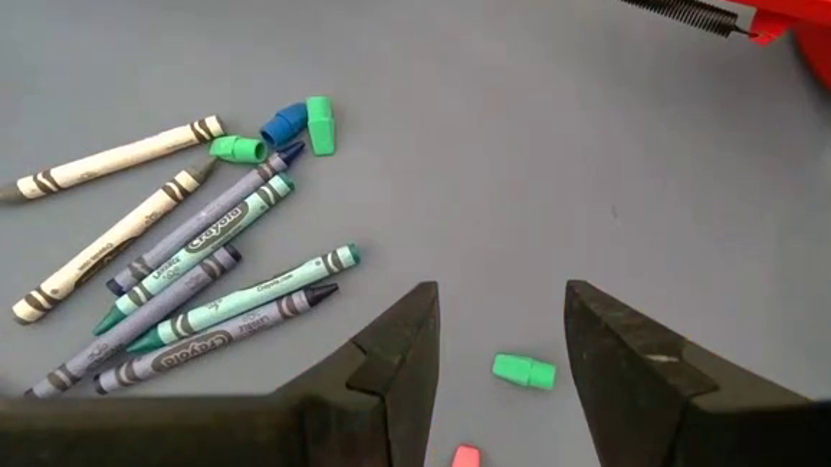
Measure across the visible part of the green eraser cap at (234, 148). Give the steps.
Physical span: about 2.2 cm
Opposite edges: (212, 145), (266, 154)
Span in the image = sqrt((266 - 212)^2 + (154 - 145)^2) = 55 px
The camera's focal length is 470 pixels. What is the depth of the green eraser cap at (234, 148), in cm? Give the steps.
Depth = focal length * physical span / span in the image = 470 * 2.2 / 55 = 18.8 cm
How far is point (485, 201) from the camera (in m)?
0.21
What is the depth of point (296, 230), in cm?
19.5
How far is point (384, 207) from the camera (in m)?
0.20
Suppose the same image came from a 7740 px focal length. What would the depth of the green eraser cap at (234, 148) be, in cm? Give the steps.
Depth = focal length * physical span / span in the image = 7740 * 2.2 / 55 = 309.6 cm
